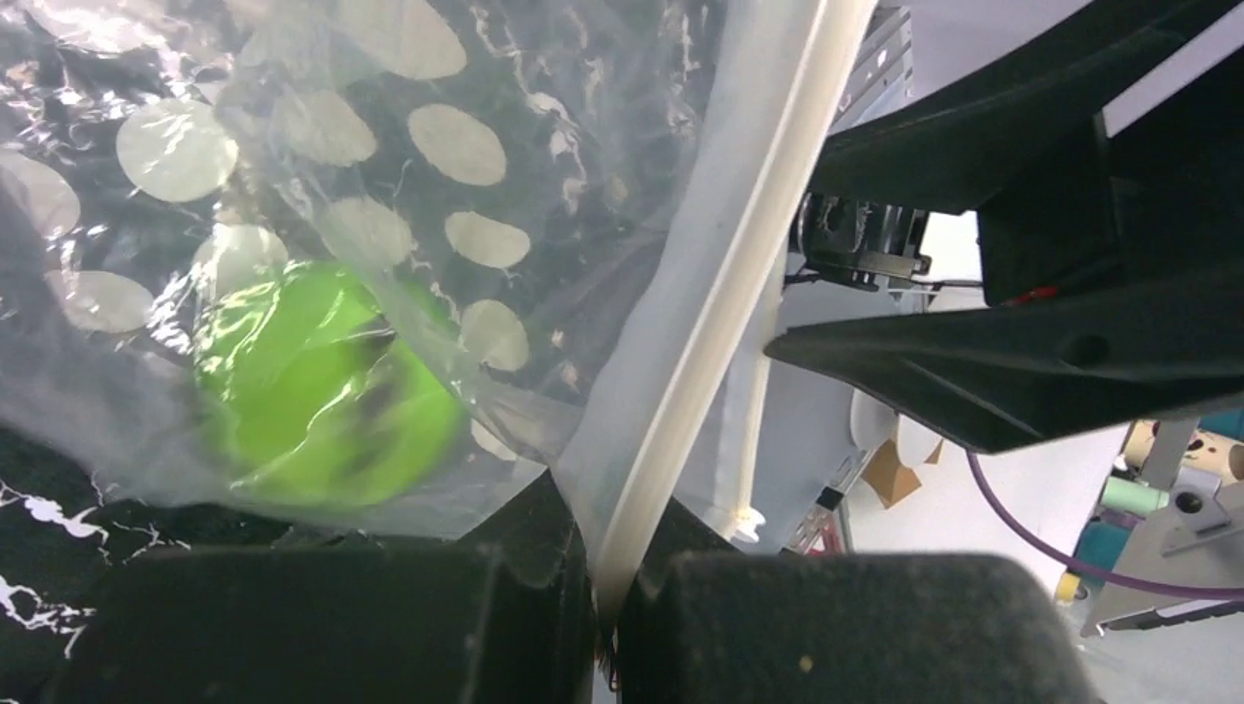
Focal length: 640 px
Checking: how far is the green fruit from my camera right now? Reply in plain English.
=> Looking through the camera, the green fruit is about 33.4 cm away.
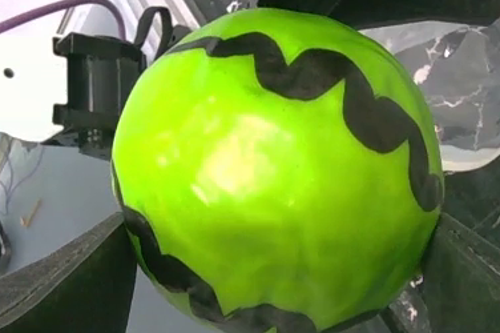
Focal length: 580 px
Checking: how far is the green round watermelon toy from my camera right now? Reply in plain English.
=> Looking through the camera, the green round watermelon toy is about 10.9 cm away.
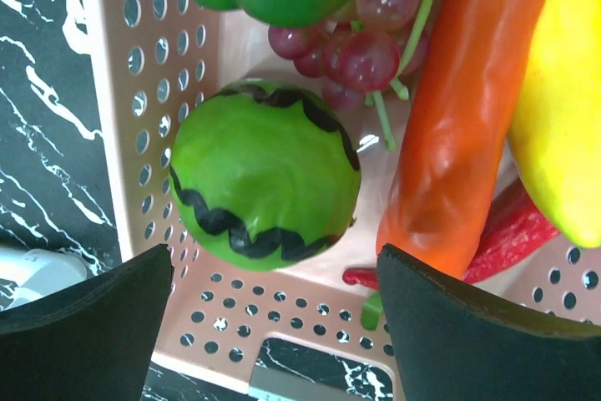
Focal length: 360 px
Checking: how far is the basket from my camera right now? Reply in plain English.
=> Looking through the camera, the basket is about 14.9 cm away.
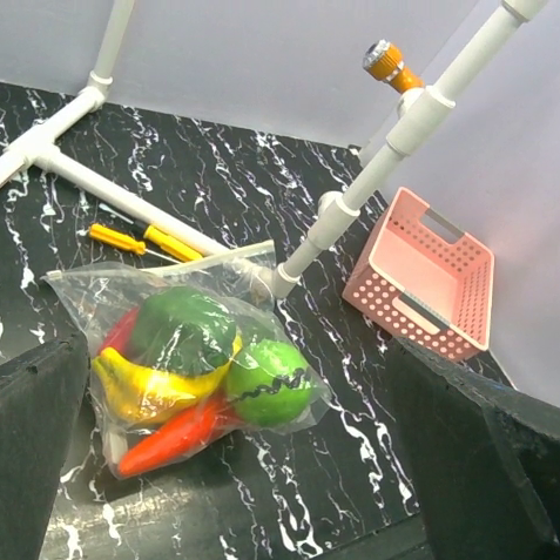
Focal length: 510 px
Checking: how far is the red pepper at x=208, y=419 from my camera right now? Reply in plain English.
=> Looking through the camera, the red pepper at x=208, y=419 is about 45.1 cm away.
